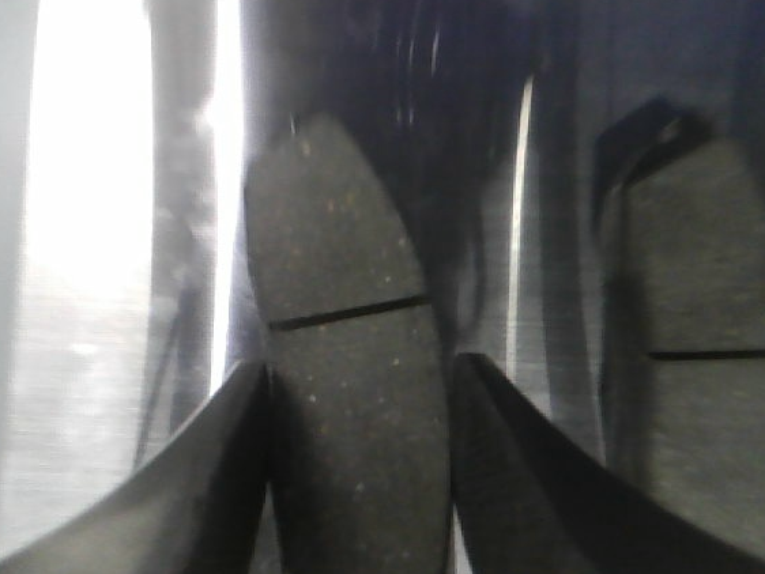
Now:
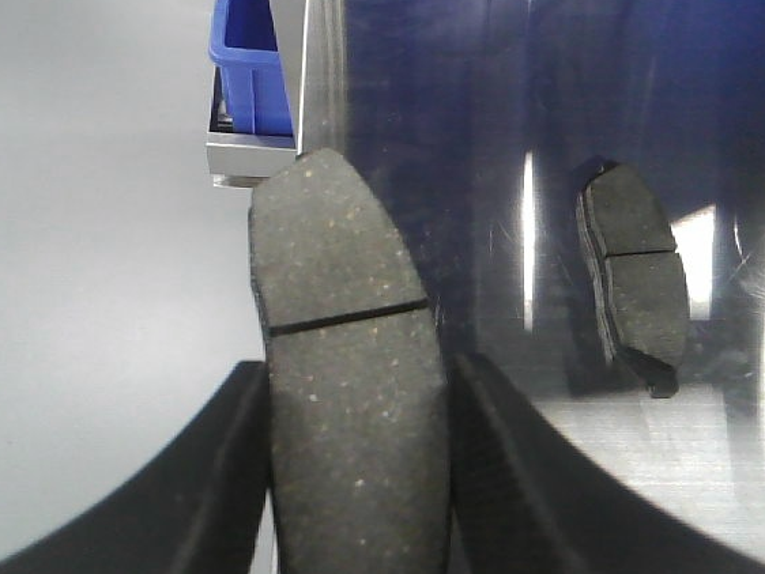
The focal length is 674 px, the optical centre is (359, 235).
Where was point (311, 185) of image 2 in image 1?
moved
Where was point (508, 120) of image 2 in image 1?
[489, 9]
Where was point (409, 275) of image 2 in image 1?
moved
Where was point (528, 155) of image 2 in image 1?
[520, 96]
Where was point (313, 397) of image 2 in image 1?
moved
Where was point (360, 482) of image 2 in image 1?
moved
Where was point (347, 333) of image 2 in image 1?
moved
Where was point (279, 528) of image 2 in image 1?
on the gripper
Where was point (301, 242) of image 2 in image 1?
moved
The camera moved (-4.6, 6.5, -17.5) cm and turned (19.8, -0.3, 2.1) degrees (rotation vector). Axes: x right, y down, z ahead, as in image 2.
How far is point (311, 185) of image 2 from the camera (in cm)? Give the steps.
Same point in image 1: it moved, so can't triangulate
Depth by eye ≈ 14.2 cm
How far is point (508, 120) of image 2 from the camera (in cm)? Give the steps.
Same point in image 1: (489, 9)
Lens distortion: small
Without the rotation = (489, 9) rotated by (-19.8, 0.3, -2.1) degrees = (482, 245)
Shift in y = 245 − 120 = 125 px
Pixels from centre = 245 − 235 = 10 px
Depth = (focal length × move down − pixels from centre × move ahead) / shift = (674 × 6.5 − 10 × (-17.5)) / 125 = (4381 − (-175)) / 125 = 4556 / 125 = 36.4 cm
